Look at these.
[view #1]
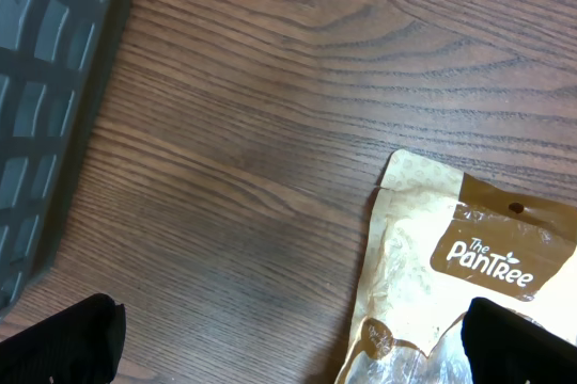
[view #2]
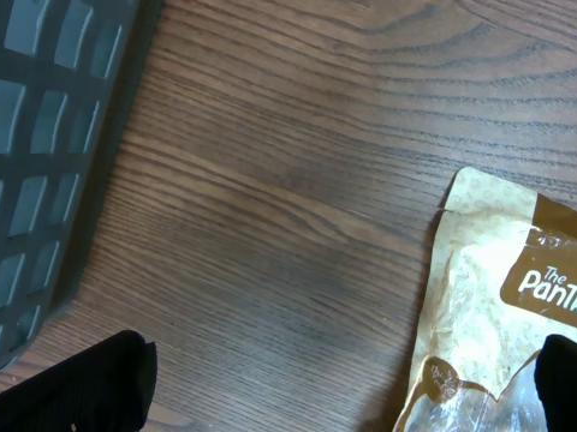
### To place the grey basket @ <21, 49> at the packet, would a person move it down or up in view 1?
Down.

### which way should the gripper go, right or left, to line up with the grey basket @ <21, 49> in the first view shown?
Left.

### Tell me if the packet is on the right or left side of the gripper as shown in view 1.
Right.

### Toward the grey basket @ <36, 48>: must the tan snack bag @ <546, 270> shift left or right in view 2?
Left.

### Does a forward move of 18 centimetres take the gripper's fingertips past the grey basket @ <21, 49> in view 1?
Yes.

